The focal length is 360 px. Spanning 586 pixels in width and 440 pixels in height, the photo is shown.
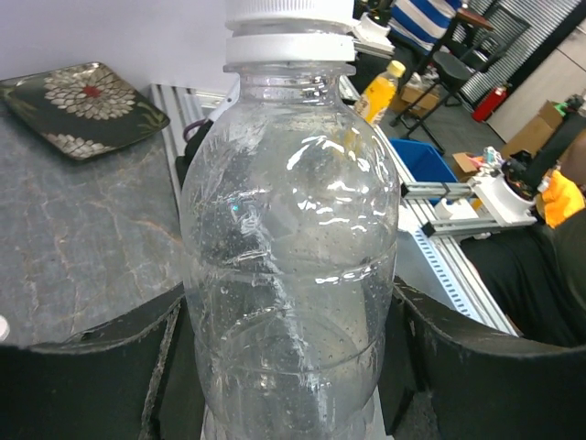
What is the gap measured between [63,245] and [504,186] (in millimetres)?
941

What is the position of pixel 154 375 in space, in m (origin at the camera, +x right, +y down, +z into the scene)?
(-0.028, 0.030, 0.070)

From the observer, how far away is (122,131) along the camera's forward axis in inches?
23.22

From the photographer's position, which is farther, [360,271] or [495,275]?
[495,275]

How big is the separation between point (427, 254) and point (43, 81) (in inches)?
29.95

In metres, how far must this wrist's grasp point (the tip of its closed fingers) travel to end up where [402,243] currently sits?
0.618

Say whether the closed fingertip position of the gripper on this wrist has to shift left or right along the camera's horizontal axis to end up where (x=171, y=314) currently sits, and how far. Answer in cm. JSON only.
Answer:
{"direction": "left", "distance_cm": 3.0}

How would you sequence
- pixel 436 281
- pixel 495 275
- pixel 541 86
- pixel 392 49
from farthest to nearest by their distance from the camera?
1. pixel 541 86
2. pixel 392 49
3. pixel 495 275
4. pixel 436 281

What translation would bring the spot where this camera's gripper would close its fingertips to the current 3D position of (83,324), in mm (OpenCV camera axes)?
(-243, 99, 255)

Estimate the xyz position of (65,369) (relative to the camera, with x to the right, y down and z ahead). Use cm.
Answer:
(-2.9, 1.9, 4.5)

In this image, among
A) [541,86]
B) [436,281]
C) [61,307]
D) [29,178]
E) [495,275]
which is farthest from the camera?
[541,86]

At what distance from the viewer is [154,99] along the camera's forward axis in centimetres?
69.0

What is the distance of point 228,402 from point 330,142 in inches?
2.80

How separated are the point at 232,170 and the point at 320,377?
53 millimetres

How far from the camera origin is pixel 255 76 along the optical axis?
0.083m

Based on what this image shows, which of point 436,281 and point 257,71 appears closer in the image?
point 257,71

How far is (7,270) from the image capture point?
1.334 feet

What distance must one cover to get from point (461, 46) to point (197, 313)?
3.799 m

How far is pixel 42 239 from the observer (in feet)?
1.455

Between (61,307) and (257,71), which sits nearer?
(257,71)

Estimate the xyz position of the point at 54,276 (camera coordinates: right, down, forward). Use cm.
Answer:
(-29.1, 6.6, 42.3)

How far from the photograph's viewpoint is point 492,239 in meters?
0.922

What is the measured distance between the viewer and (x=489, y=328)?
0.268ft

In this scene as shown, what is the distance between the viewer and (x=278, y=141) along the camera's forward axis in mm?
78

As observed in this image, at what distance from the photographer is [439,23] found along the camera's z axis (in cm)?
172.6

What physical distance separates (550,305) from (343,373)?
3.581 ft

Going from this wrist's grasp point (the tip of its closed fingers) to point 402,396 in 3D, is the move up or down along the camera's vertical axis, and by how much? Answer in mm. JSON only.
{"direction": "down", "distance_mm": 26}
